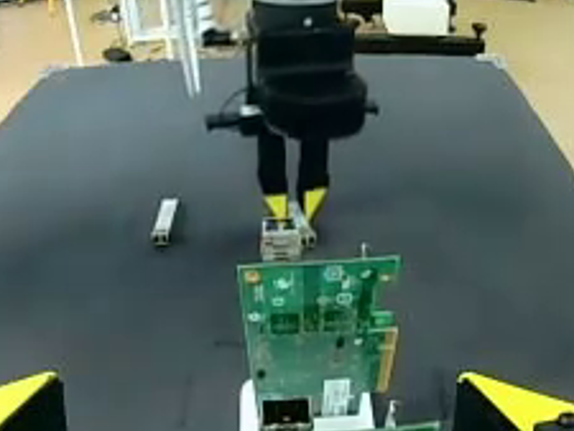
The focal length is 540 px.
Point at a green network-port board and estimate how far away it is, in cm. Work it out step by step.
Location: (322, 345)
Endpoints: (247, 349), (397, 340)
Apparent span = √((397 - 247)² + (349 - 340)²) = 150 px
Actual span ≈ 6.8 cm
Depth = focal length · actual span / apparent span = 540 · 6.8 / 150 = 24.5 cm
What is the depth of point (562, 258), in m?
0.400
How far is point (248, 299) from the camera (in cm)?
22.0
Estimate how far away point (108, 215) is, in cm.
47.8
